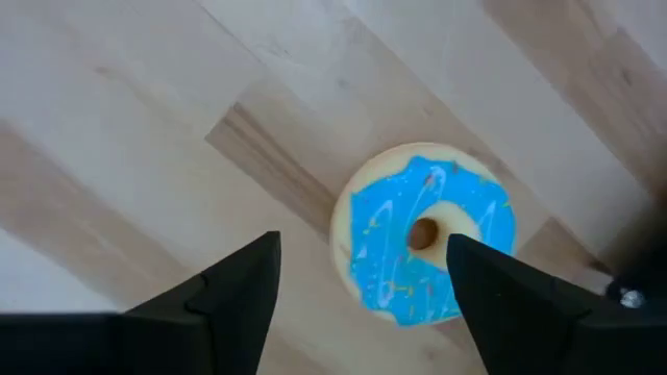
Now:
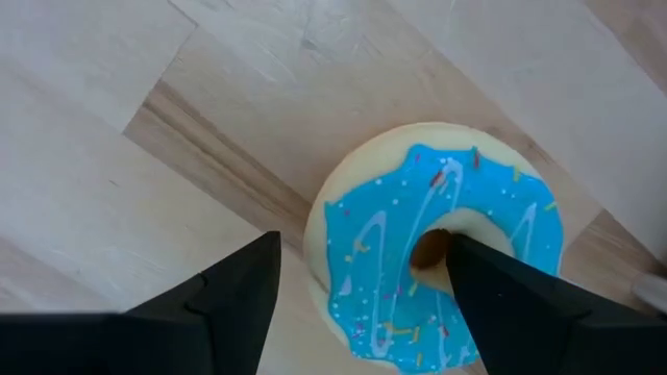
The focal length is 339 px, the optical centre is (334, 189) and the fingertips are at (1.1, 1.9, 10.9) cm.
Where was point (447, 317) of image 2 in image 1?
[433, 279]
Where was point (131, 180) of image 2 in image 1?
[207, 173]
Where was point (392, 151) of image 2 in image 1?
[398, 159]
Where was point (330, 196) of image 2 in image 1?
[355, 188]
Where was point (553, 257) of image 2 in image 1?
[509, 240]
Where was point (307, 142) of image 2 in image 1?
[336, 152]
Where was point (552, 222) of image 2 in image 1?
[507, 215]
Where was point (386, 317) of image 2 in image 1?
[389, 277]
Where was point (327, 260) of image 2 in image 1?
[351, 233]
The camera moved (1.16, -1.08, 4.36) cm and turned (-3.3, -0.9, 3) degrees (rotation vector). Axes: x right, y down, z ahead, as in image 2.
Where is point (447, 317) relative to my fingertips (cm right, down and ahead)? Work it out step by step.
Match in image 1: (433, 279)
Lens distortion: small
Corrected for the turn = (433, 279) rotated by (3.3, 0.9, -3) degrees = (442, 253)
Disparity in y = 253 - 317 = -64 px
Pixels from centre = 253 - 189 = 64 px
Depth = (focal length * move down - pixels from centre * move ahead) / disparity = (339 * (-1.08) - 64 * 4.36) / (-64) = (-366.12 - 279.04) / (-64) = -645.16 / (-64) = 10.1 cm
Right of the camera = (x - centre x) * depth / focal length = (447 - 334) * 10.1 / 339 = 3.4 cm
Down from the camera = (y - centre y) * depth / focal length = (317 - 189) * 10.1 / 339 = 3.8 cm
Offset = (right, down, depth) - fingertips = (3.4, 3.8, 10.1) - (1.1, 1.9, 10.9) = (2.3, 1.9, -0.8) cm
Between the fingers? maybe
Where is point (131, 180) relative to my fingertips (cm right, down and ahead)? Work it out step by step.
Match in image 1: (207, 173)
Lens distortion: small
Corrected for the turn = (207, 173) rotated by (3.3, 0.9, -3) degrees = (211, 160)
Disparity in x = 211 - 131 = 80 px
Pixels from centre = 211 - 334 = -123 px
Depth = (focal length * move right - pixels from centre * move ahead) / disparity = (339 * 1.16 - (-123) * 4.36) / 80 = (393.24 - (-536.28)) / 80 = 929.52 / 80 = 11.6 cm
Right of the camera = (x - centre x) * depth / focal length = (131 - 334) * 11.6 / 339 = -6.9 cm
Down from the camera = (y - centre y) * depth / focal length = (180 - 189) * 11.6 / 339 = -0.3 cm
Offset = (right, down, depth) - fingertips = (-6.9, -0.3, 11.6) - (1.1, 1.9, 10.9) = (-8.0, -2.2, 0.7) cm
Between the fingers? no
